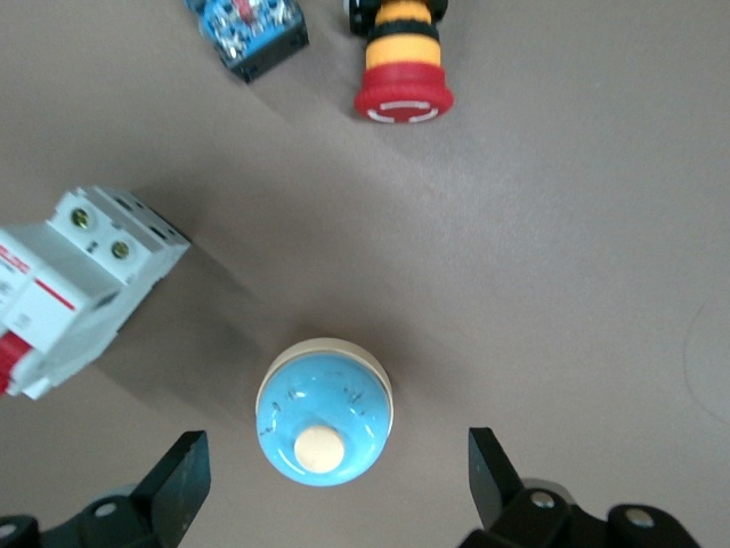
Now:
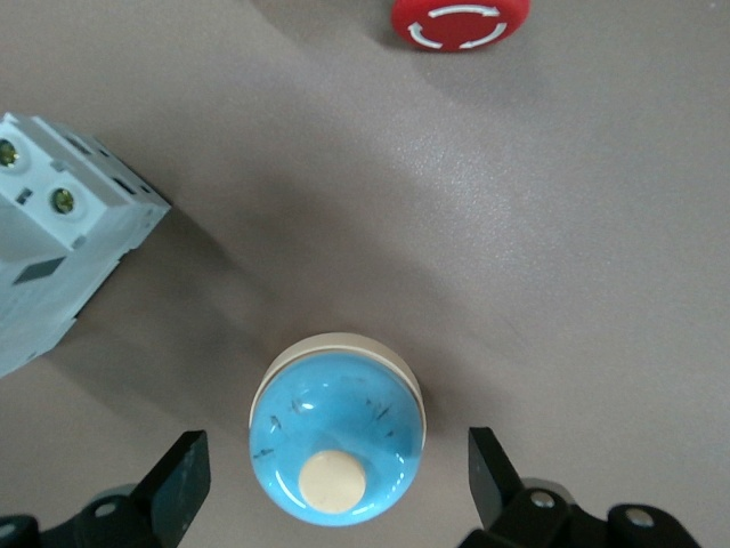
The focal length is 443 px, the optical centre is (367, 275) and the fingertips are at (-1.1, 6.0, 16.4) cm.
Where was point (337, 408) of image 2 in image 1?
[322, 395]
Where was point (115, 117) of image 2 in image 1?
[147, 176]
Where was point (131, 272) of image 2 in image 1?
[160, 294]
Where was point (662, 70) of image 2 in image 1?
[564, 132]
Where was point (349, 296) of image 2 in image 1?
[331, 309]
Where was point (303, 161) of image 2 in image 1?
[293, 206]
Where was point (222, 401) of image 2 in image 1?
[234, 394]
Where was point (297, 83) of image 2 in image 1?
[286, 148]
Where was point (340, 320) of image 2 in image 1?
[325, 328]
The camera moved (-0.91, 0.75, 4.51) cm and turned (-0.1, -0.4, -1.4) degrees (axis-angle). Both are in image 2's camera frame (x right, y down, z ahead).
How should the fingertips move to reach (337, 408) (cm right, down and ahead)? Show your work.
Same point in image 1: (322, 395)
Lens distortion: small
With the camera's turn undone = (322, 395) rotated by (0.1, 0.4, 1.4) degrees = (322, 393)
Disparity in x = 322 - 337 = -15 px
Pixels from centre = 322 - 367 = -45 px
Depth = (focal length * move right - pixels from centre * move ahead) / disparity = (443 * (-0.91) - (-45) * 4.51) / (-15) = (-403.13 - (-202.95)) / (-15) = -200.18 / (-15) = 13.3 cm
Right of the camera = (x - centre x) * depth / focal length = (337 - 367) * 13.3 / 443 = -0.9 cm
Down from the camera = (y - centre y) * depth / focal length = (408 - 275) * 13.3 / 443 = 4.0 cm
Offset = (right, down, depth) - fingertips = (-0.9, 4.0, 13.3) - (-1.1, 6.0, 16.4) = (0.2, -2.0, -3.1) cm
If I closed now, would that point be between the fingertips? no
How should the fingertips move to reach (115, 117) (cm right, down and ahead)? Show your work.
Same point in image 1: (147, 176)
Lens distortion: small
With the camera's turn undone = (147, 176) rotated by (0.1, 0.4, 1.4) degrees = (153, 170)
Disparity in y = 170 - 117 = 53 px
Pixels from centre = 170 - 275 = -105 px
Depth = (focal length * move down - pixels from centre * move ahead) / disparity = (443 * 0.75 - (-105) * 4.51) / 53 = (332.25 - (-473.55)) / 53 = 805.8 / 53 = 15.2 cm
Right of the camera = (x - centre x) * depth / focal length = (115 - 367) * 15.2 / 443 = -8.6 cm
Down from the camera = (y - centre y) * depth / focal length = (117 - 275) * 15.2 / 443 = -5.4 cm
Offset = (right, down, depth) - fingertips = (-8.6, -5.4, 15.2) - (-1.1, 6.0, 16.4) = (-7.5, -11.4, -1.2) cm
If I closed now, would that point be between the fingertips? no
